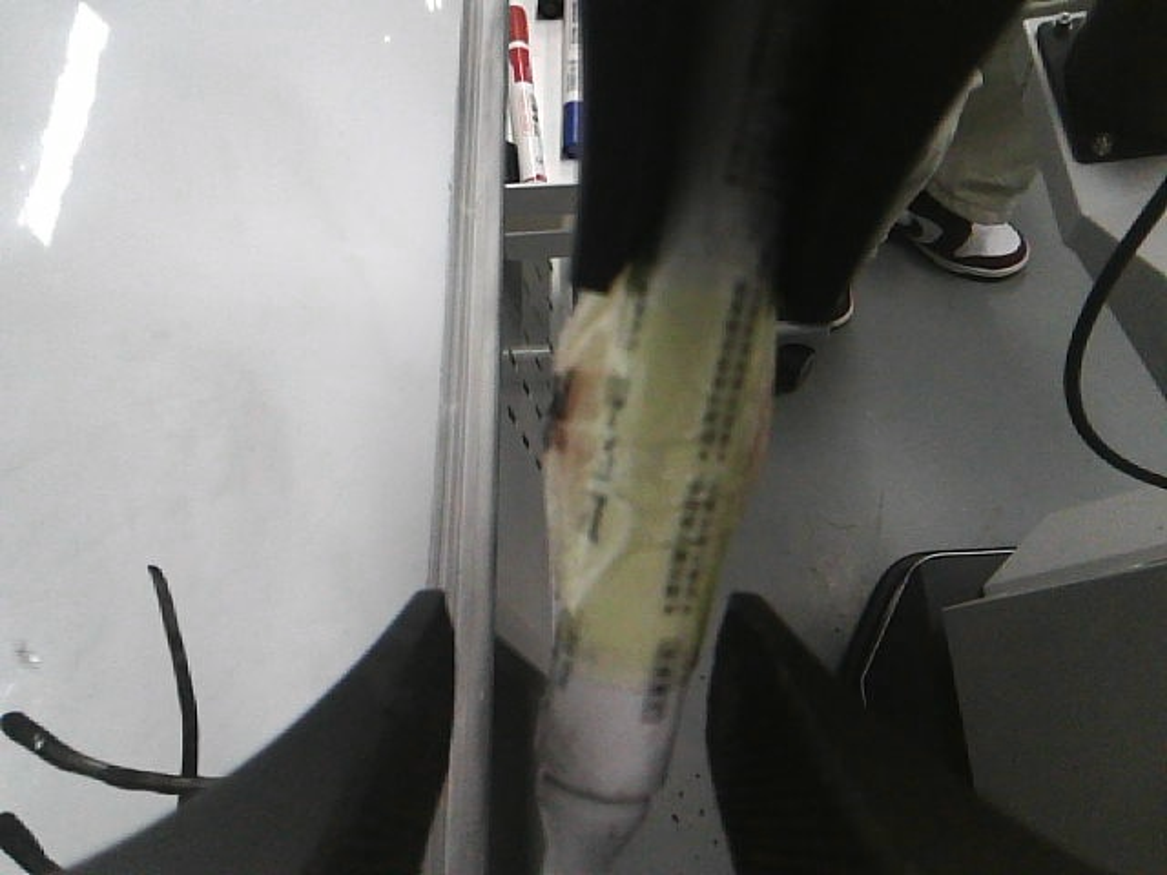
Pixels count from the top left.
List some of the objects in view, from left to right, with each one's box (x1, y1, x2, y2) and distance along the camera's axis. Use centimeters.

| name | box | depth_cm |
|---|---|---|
| red and white marker | [509, 0, 547, 182] | 50.7 |
| brown and white sneaker | [892, 191, 1030, 281] | 122.1 |

